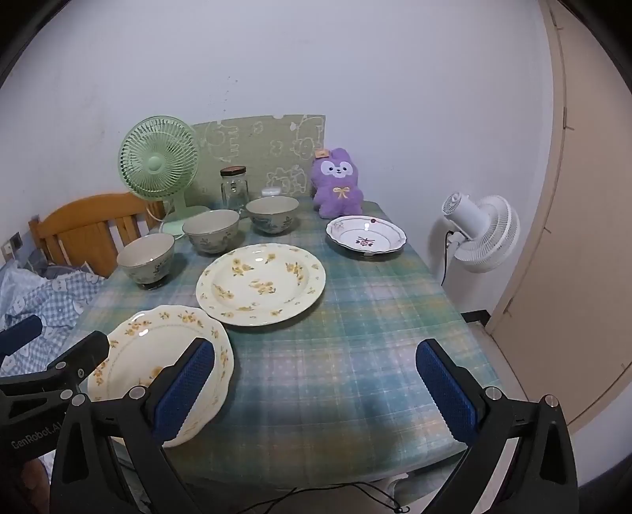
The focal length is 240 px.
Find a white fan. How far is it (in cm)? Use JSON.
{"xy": [479, 233], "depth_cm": 64.9}
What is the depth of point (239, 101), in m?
0.57
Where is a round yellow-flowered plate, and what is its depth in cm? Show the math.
Position in the image: (260, 284)
Edge pixels: (195, 294), (325, 275)
Span in pixels = √((325 - 195)² + (294 - 275)²) = 131 px
Physical span ≈ 20.5 cm
Distance = focal length · physical span / span in pixels = 240 · 20.5 / 131 = 37.6 cm
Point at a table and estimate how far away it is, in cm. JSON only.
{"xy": [355, 336], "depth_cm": 32.3}
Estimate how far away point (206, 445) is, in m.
0.19
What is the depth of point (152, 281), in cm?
37.4
